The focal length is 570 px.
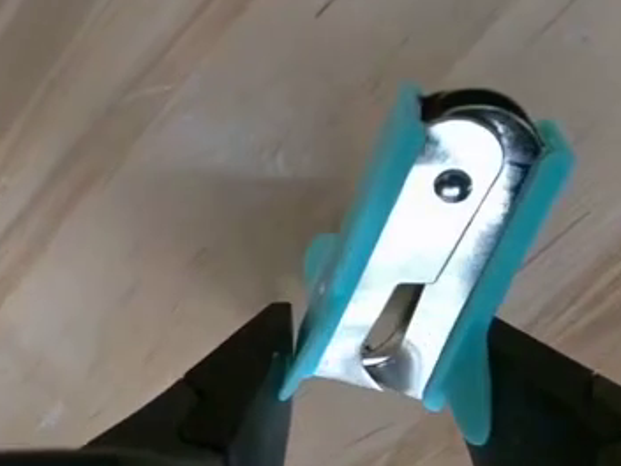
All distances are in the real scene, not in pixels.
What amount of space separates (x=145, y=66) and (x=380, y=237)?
0.06 m

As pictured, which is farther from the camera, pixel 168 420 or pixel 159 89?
pixel 159 89

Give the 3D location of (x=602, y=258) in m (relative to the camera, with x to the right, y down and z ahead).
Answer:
(0.055, 0.005, 0.106)

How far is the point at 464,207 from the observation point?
7.8 centimetres

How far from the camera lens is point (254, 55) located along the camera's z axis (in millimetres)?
104

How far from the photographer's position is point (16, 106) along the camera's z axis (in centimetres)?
11.1

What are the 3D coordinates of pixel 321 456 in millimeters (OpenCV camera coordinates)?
(2, 47, 121)

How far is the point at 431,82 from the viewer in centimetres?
10.2

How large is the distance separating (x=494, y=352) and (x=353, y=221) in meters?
0.03

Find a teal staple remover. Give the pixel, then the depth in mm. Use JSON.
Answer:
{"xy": [427, 262], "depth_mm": 82}

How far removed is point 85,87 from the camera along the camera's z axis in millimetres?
109

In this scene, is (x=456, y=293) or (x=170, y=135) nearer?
(x=456, y=293)

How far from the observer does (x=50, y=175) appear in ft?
0.37

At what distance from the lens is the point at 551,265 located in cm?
10.8

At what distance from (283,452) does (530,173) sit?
5.7cm

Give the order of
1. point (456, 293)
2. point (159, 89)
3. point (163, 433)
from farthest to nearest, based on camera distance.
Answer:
point (159, 89) → point (456, 293) → point (163, 433)

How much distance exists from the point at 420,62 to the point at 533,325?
0.06 meters

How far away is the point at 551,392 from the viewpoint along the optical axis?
0.226 feet
